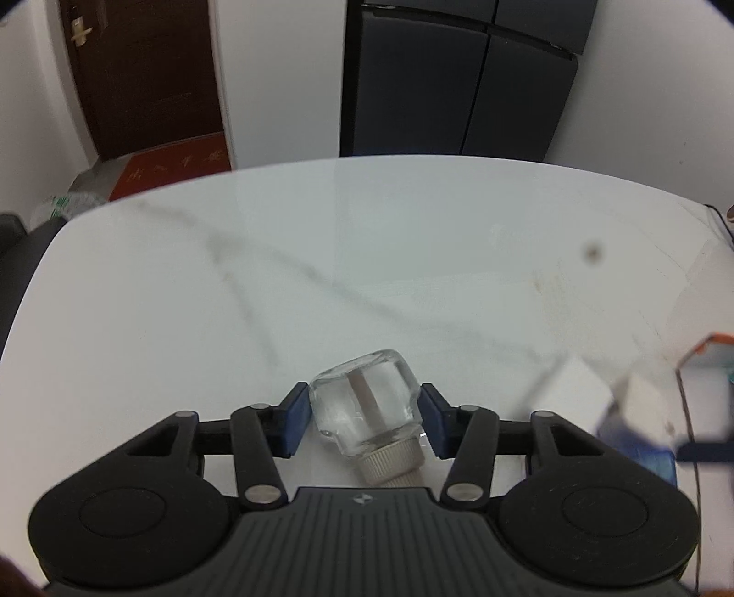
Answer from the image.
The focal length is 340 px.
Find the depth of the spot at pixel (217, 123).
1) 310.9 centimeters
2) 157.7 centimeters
2) 157.7 centimeters
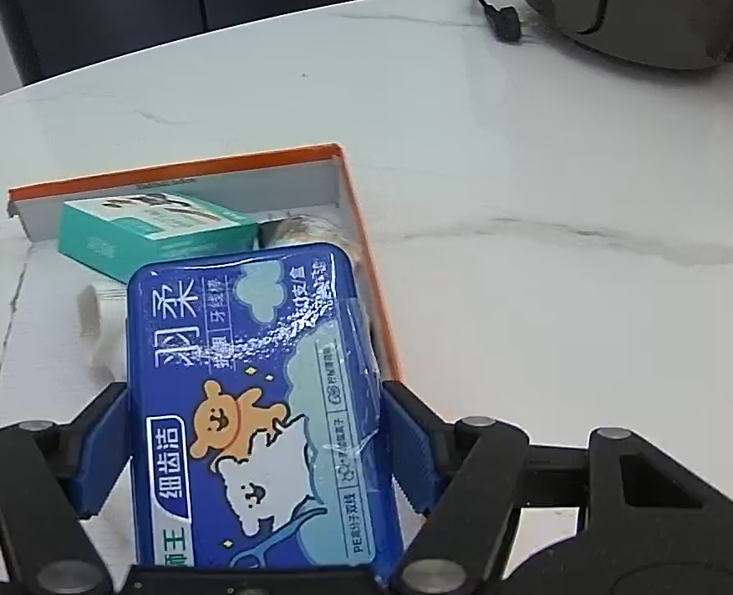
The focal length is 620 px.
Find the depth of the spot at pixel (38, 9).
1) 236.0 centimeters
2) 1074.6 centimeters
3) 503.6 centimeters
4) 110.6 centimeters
4) 110.6 centimeters
